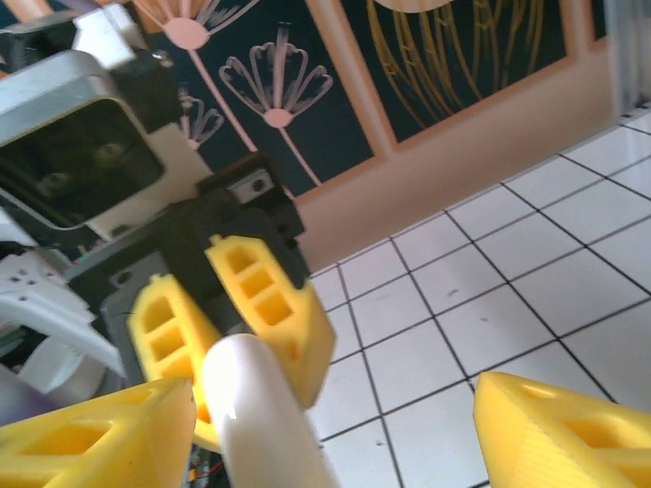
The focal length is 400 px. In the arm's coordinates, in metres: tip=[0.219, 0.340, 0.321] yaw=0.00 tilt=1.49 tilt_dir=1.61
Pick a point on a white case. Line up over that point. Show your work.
White case: at (259, 412)
Spot straight below the gripper: below the picture
Error right in the picture ≈ -0.020 m
Error up in the picture ≈ 0.002 m
Picture right, in the arm's axes = (cos(yaw), sin(yaw)) = (cos(0.00), sin(0.00)) = (1.000, 0.000)
Picture up, in the arm's axes = (-sin(yaw), cos(yaw)) = (0.000, 1.000)
Move = error right × picture right + error up × picture up = -0.020 × (1.000, 0.000) + 0.002 × (0.000, 1.000) = (-0.020, 0.002) m
Goal = tip + move = (0.219, 0.340) + (-0.020, 0.002) = (0.199, 0.342) m
Distance to move = √((-0.020)² + 0.002²) = 0.02010 m
Lined up before the move (within 0.02 m)? 0.02010 ≥ 0.02, so no
